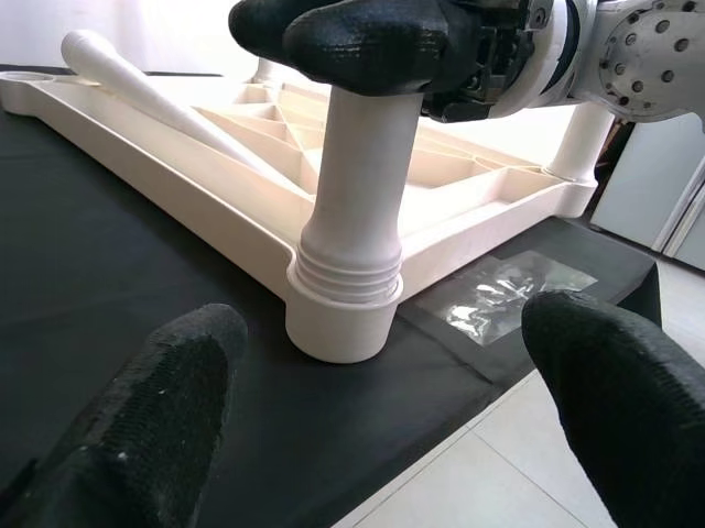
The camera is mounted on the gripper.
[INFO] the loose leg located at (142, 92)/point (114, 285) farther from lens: loose leg located at (142, 92)
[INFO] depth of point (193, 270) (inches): 9.6
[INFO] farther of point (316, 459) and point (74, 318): point (74, 318)
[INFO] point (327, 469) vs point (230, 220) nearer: point (327, 469)
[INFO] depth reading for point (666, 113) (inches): 8.1
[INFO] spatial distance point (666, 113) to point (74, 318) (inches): 11.1
